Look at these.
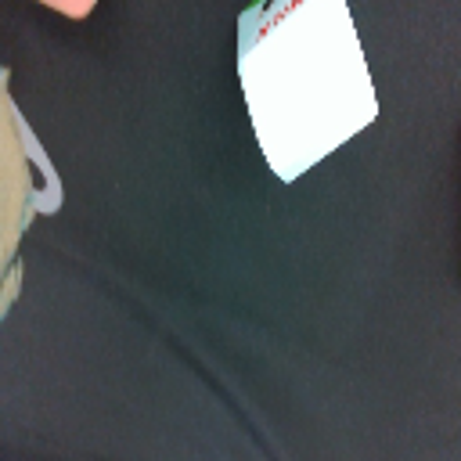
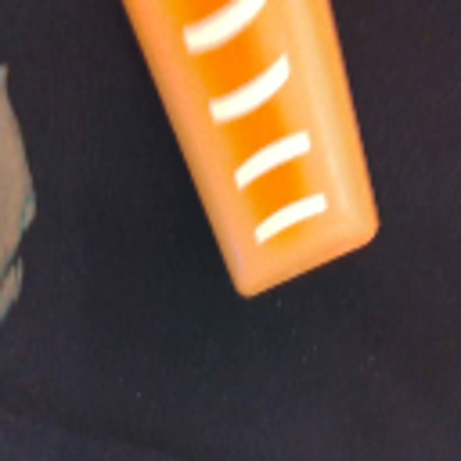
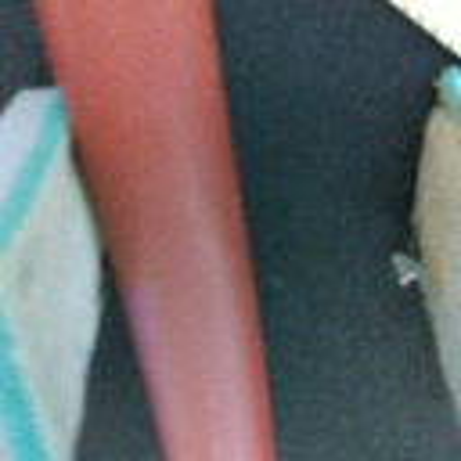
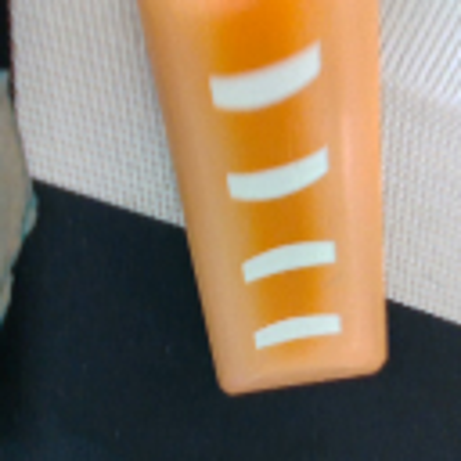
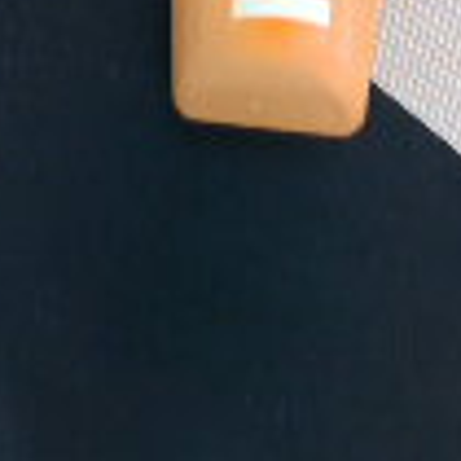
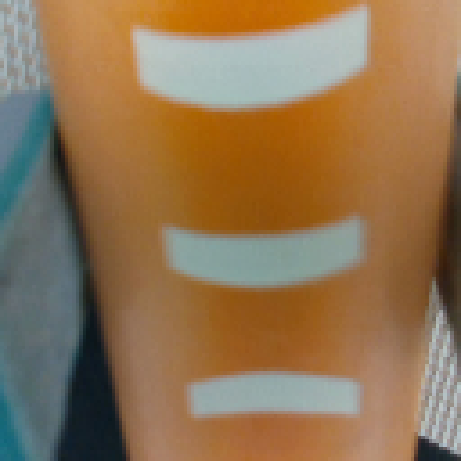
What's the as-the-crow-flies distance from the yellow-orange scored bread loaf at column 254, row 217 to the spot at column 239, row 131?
1.1 cm
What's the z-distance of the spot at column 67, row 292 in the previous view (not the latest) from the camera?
15.8 cm
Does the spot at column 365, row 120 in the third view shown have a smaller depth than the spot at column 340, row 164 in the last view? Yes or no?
No
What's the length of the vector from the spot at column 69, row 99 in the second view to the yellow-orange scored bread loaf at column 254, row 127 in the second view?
5.6 cm
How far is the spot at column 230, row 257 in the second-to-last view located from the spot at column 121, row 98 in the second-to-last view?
4.6 cm
